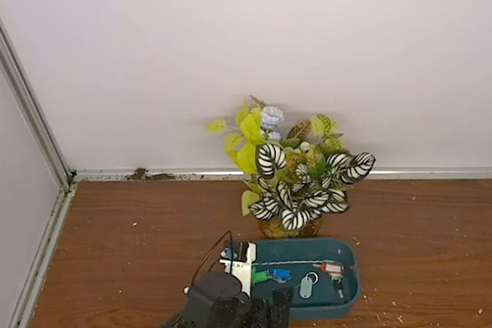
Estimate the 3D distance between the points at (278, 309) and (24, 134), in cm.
74.3
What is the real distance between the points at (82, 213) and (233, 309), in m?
0.678
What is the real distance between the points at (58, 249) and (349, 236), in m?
0.637
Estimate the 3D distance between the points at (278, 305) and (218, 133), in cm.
40.7
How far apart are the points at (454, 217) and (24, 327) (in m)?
0.941
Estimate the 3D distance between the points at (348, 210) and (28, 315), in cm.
67.6
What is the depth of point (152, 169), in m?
1.297
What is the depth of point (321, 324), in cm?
98.7
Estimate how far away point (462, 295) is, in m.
1.024
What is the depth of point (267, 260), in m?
1.064
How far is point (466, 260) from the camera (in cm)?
108.3
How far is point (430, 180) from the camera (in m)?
1.254
